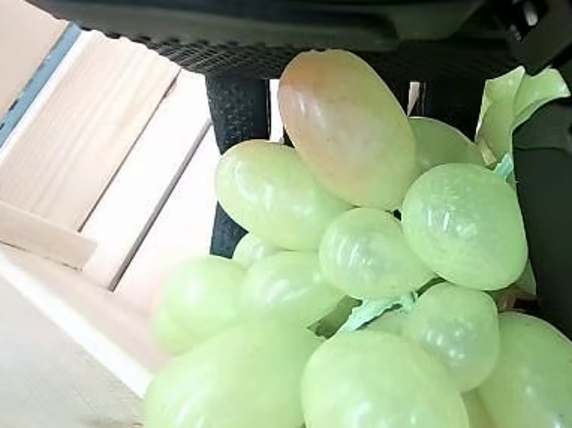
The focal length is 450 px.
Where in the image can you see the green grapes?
[385,340]

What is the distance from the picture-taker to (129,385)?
0.121 meters

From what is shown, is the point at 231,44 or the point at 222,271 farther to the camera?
the point at 222,271

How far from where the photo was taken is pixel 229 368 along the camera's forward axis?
77 mm

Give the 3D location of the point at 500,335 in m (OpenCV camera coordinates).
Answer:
(0.039, 0.022, 0.079)

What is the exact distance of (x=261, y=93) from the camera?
0.112 m

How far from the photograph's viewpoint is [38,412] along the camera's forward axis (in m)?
0.094

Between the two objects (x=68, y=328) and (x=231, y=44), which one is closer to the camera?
(x=231, y=44)

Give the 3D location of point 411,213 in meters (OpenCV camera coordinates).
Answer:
(0.022, 0.000, 0.079)

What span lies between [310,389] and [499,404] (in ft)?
0.116

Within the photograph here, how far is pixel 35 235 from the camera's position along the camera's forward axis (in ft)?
0.881

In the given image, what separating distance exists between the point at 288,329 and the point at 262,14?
0.177ft

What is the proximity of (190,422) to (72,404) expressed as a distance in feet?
0.135

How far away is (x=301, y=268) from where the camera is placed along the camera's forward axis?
0.304 ft

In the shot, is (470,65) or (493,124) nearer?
(470,65)

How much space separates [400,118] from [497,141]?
0.047 m

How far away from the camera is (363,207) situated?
8.8cm

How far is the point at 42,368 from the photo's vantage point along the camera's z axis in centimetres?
11.1
